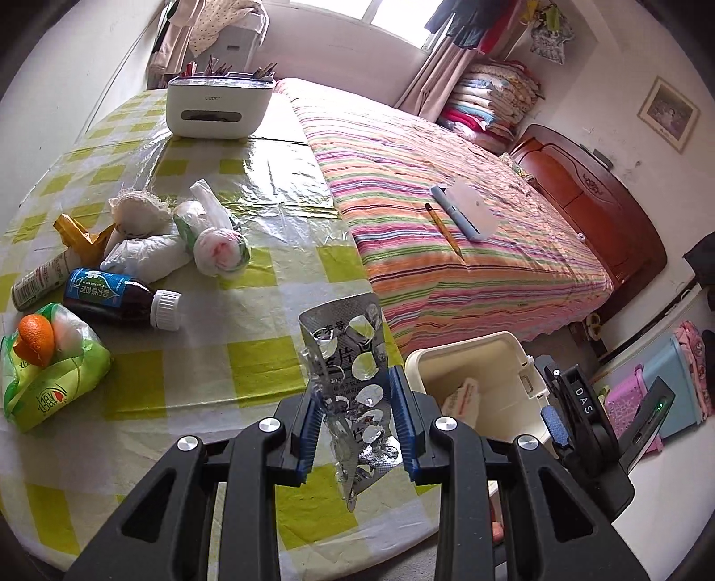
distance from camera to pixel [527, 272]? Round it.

It's roughly 22 in from the lens.

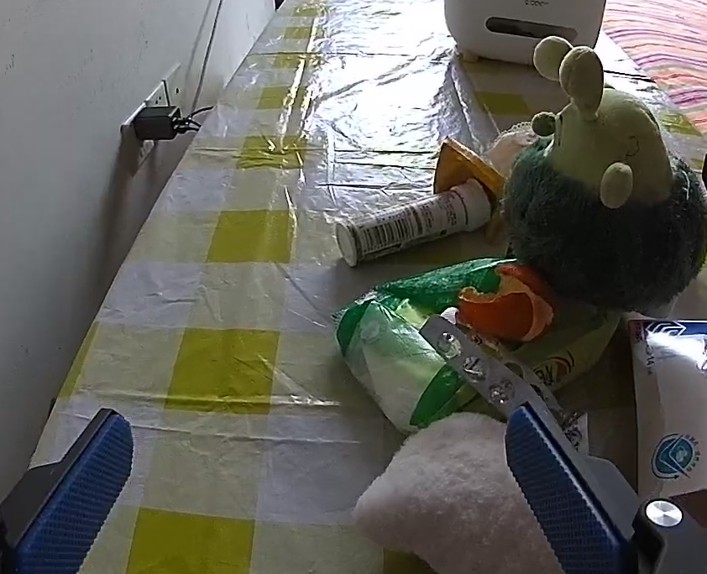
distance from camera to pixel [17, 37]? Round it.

It's roughly 17 in from the lens.

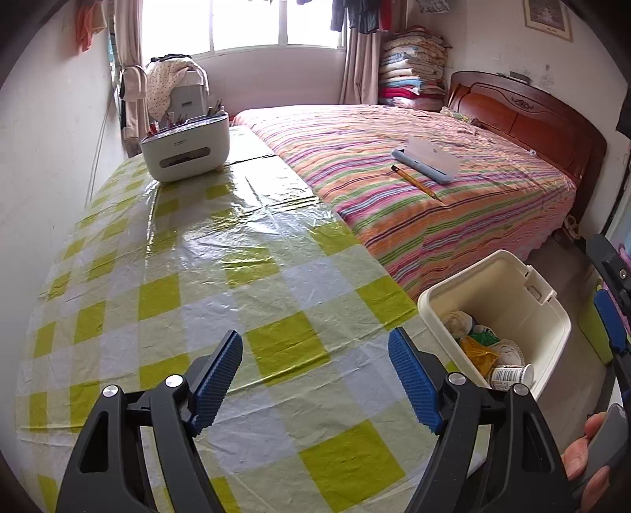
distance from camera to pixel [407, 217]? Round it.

It's roughly 14 in from the lens.

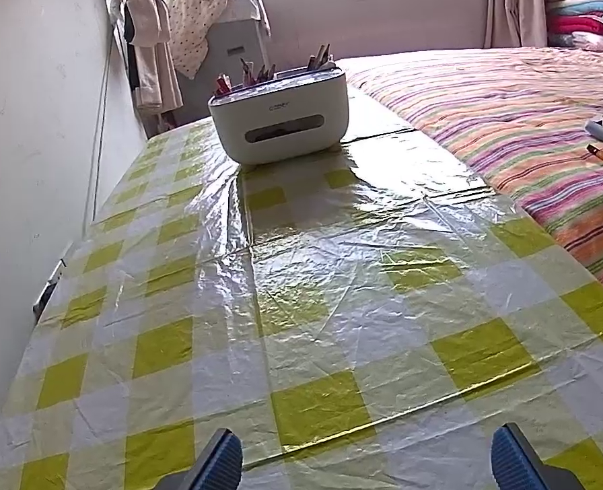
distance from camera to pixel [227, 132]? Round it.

It's roughly 23 in from the lens.

